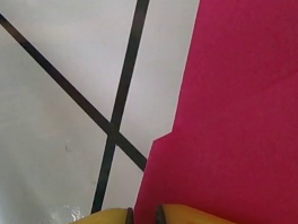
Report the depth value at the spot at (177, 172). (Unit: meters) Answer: 0.09 m
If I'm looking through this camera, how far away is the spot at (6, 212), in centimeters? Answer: 19 cm
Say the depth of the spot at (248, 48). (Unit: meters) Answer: 0.07 m
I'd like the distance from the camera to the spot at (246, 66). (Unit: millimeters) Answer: 74 mm
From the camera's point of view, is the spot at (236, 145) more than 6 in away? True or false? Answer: false
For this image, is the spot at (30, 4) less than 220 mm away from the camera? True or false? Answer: true
